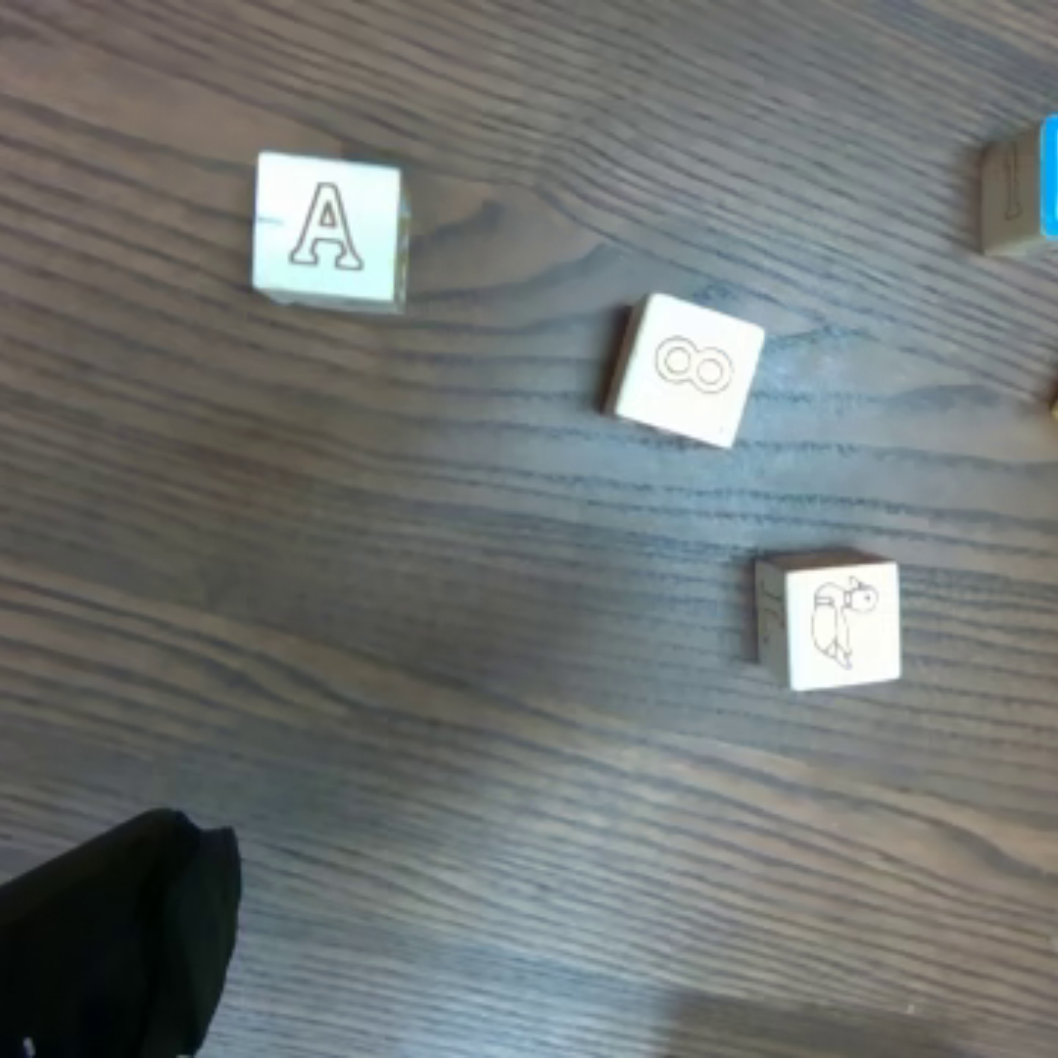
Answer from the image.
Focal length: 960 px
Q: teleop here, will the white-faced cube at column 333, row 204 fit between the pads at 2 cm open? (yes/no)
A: no
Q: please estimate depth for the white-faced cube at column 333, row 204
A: approx. 20.8 cm
